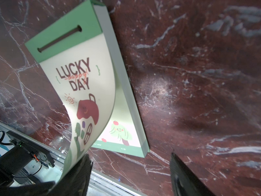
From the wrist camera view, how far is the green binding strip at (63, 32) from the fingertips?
11.1 cm.
